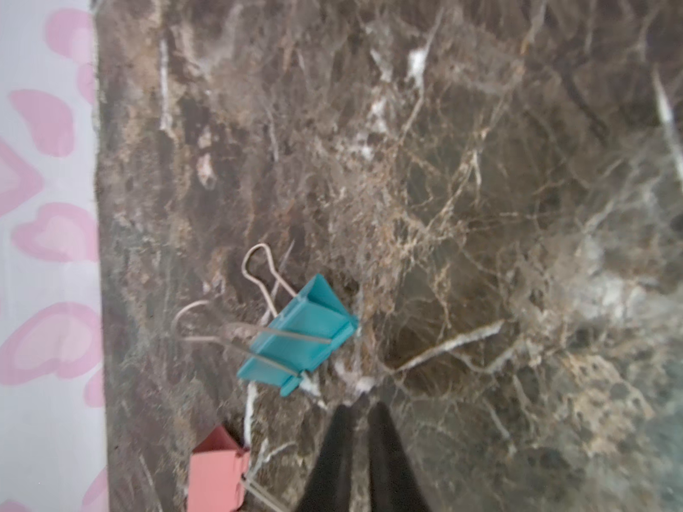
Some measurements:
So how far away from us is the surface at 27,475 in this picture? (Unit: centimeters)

I'd say 22.4 centimeters.

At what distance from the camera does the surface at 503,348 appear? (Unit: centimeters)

The camera is 9.7 centimeters from the surface at 503,348.

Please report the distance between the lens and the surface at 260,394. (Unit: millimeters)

Roughly 151 millimeters from the viewpoint.

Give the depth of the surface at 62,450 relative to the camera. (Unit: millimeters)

About 240 millimeters from the camera.

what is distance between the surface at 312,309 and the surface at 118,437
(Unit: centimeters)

My estimate is 21.5 centimeters.

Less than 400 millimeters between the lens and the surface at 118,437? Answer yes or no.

Yes.

